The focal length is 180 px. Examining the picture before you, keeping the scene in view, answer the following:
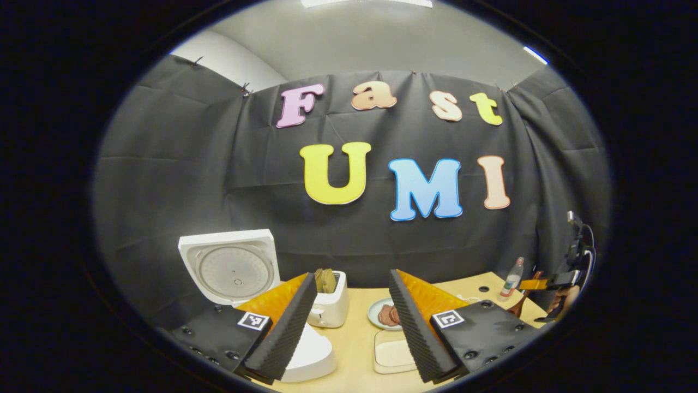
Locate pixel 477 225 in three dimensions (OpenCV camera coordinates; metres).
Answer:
(0.663, 0.154, 0.720)

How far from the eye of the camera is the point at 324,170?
850mm

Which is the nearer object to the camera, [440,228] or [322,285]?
[322,285]

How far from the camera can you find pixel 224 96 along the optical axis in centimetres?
74.7

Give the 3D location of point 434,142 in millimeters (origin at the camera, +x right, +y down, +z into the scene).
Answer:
(428, -331, 765)

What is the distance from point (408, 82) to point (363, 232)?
1010mm

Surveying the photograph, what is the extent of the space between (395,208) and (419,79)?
89.2 cm

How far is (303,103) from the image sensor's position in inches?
34.50

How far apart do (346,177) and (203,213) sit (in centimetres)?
83.0

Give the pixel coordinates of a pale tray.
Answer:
[393, 352]

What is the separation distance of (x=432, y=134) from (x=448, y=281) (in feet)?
2.869

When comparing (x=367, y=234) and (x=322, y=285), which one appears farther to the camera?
(x=367, y=234)

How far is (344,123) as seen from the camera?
84.3 centimetres

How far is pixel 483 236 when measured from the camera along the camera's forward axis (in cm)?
71.3

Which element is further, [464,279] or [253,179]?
[253,179]

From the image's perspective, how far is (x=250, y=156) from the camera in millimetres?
908

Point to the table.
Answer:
(354,338)

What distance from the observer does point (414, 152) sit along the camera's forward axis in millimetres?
786

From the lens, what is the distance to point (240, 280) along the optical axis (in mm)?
365
